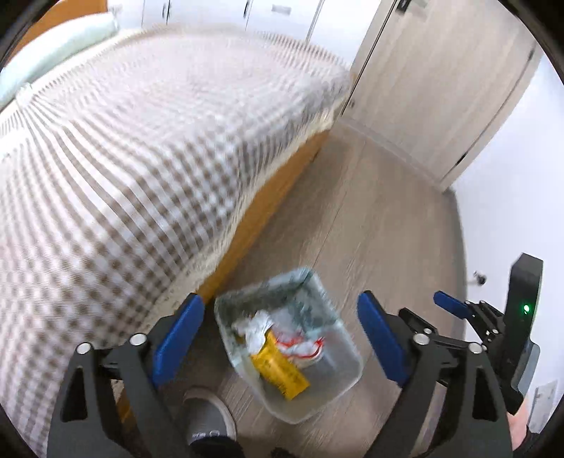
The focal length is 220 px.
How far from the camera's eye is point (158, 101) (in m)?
0.17

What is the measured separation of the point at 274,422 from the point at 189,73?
28.98 inches

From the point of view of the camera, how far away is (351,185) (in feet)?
2.98

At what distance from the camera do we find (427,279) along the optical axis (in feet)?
2.46

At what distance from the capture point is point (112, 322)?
0.322ft

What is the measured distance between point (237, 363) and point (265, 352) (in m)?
0.12

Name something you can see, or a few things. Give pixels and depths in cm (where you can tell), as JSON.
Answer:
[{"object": "pale door", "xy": [441, 88]}, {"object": "grey shoe", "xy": [208, 418]}, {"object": "checked brown-and-white cover", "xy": [123, 159], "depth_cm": 11.8}, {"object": "bin", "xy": [347, 347], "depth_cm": 36.4}, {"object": "grey wood floor", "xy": [370, 229], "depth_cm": 79.9}, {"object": "yellow packet", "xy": [280, 368], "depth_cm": 42.5}]

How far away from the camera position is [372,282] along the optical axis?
0.68m

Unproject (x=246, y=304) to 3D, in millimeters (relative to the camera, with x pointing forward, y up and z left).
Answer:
(399, -130, 62)

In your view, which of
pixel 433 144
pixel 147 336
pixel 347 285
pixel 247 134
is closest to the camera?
pixel 147 336

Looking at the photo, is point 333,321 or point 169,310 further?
point 333,321

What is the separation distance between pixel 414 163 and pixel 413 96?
45.8cm

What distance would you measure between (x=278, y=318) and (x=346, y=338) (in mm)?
183

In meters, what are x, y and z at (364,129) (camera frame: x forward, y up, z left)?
(1.155, 0.667, -0.531)

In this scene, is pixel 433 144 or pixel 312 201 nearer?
pixel 312 201

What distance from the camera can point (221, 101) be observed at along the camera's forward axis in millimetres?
186

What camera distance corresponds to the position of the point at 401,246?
0.80 meters

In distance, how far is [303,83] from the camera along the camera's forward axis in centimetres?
27.2
